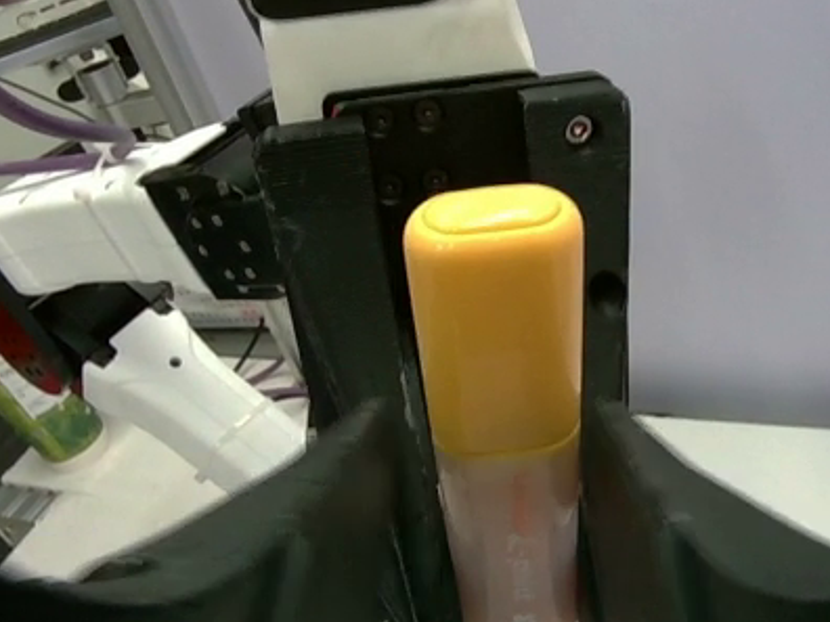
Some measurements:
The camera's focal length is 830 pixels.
Are my finger tips less than 10 centimeters off from the yellow marker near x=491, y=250?
(a) No (b) Yes
b
